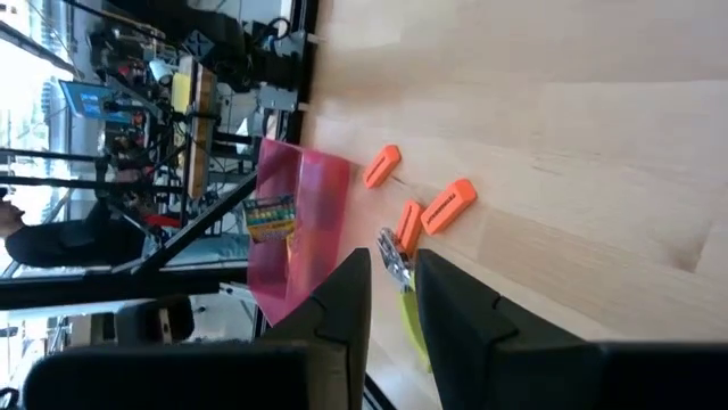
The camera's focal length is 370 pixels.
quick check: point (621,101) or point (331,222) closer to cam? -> point (621,101)
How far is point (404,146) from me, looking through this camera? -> 0.385 meters
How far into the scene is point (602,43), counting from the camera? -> 0.223 meters
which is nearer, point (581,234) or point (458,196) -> point (581,234)
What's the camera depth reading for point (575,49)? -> 0.237 meters
